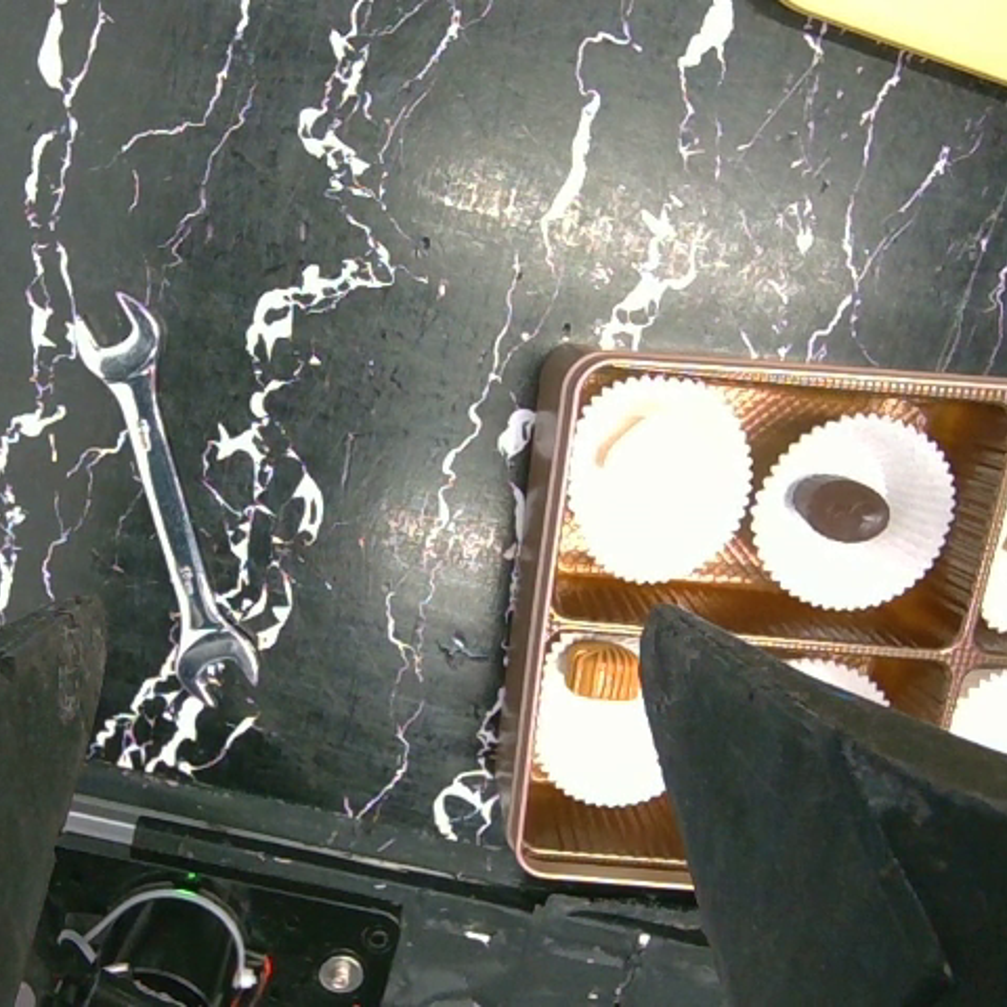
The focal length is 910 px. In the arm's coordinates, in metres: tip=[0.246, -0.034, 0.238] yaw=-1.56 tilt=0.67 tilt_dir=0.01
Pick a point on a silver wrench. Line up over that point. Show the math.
Silver wrench: pixel (217, 645)
Going straight down, the gripper lands at: (376, 443)
Gap right in the picture ≈ -0.067 m
Gap up in the picture ≈ -0.087 m
Picture right, in the arm's axes = (cos(yaw), sin(yaw)) = (cos(-1.56), sin(-1.56)) = (0.011, -1.000)
Picture up, in the arm's axes = (-sin(yaw), cos(yaw)) = (1.000, 0.011)
Move = gap right × picture right + gap up × picture up = -0.067 × (0.011, -1.000) + (-0.087) × (1.000, 0.011) = (-0.088, 0.066) m
Goal = tip + move = (0.246, -0.034) + (-0.088, 0.066) = (0.158, 0.032) m
Distance to move = √((-0.088)² + 0.066²) = 0.110 m
Lined up to begin with (within 0.02 m)? 0.110 ≥ 0.02, so no
